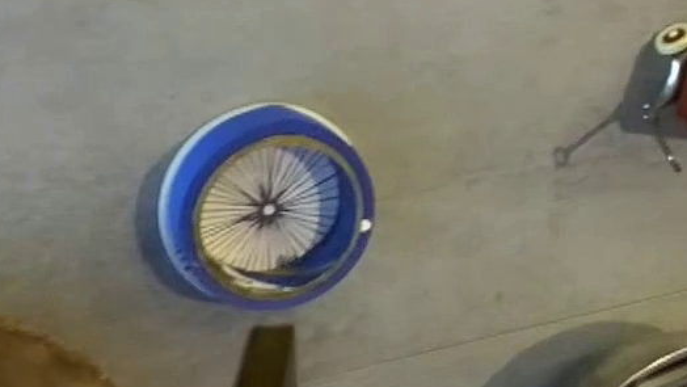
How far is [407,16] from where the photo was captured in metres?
0.47

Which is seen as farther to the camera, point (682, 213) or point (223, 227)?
point (682, 213)

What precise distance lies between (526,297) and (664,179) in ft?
0.35

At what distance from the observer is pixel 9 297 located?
45.4 cm

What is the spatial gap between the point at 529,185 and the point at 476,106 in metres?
0.06

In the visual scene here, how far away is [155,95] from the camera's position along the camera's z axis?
44.4 centimetres

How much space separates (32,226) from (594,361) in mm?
351

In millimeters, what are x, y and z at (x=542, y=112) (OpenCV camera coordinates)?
(108, -44, 521)

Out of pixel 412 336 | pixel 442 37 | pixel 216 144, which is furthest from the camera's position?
pixel 412 336

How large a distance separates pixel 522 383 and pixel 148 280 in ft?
0.81

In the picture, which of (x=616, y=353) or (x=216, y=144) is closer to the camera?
(x=216, y=144)

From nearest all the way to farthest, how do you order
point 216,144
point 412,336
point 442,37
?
point 216,144, point 442,37, point 412,336

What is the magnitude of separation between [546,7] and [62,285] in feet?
0.92

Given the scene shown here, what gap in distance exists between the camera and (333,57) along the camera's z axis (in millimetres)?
468

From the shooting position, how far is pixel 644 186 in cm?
56.4

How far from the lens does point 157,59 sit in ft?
1.44

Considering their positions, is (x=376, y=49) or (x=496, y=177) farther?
(x=496, y=177)

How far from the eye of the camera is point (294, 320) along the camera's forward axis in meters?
0.51

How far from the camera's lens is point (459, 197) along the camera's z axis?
52.2cm

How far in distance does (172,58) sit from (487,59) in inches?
6.37

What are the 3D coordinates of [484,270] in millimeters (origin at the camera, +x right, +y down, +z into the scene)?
(81, 44, 545)

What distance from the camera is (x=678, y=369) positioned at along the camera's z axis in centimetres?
53.5

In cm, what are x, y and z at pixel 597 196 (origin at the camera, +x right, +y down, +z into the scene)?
(14.7, 0.2, 55.4)
